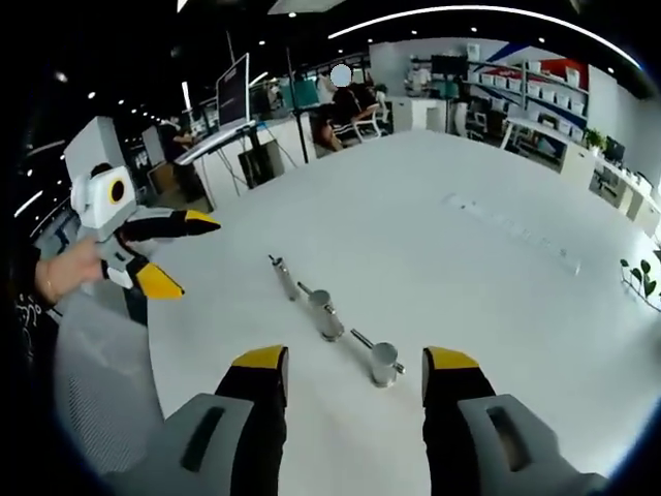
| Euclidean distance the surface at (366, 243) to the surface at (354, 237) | 24 mm. |
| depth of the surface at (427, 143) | 704 mm. |
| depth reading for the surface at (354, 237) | 342 mm. |
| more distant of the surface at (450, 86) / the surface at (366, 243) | The surface at (450, 86). |
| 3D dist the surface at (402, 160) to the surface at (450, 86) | 3607 mm. |
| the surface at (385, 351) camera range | 140 mm. |
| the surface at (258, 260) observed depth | 331 mm. |
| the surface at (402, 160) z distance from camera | 571 mm. |
